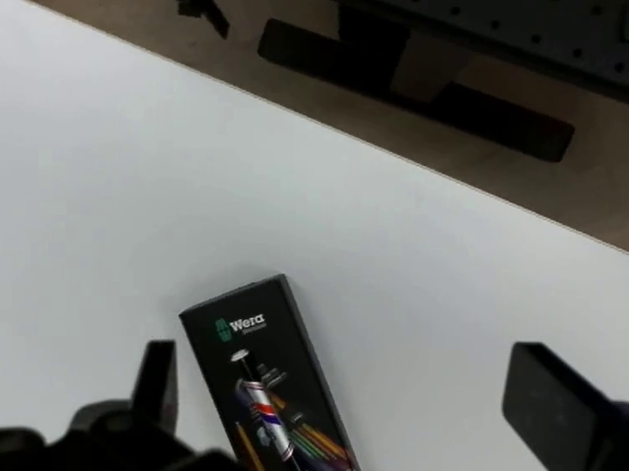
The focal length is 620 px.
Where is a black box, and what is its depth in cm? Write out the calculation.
Location: (247, 333)
Endpoints: (222, 420), (324, 381)
Apparent size = √((324 − 222)² + (420 − 381)²) = 109 px
Real size ≈ 9.7 cm
Depth = focal length × real size / apparent size = 620 × 9.7 / 109 = 55.2 cm
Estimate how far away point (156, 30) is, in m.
1.36
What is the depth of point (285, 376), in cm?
53.0
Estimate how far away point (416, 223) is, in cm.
52.2
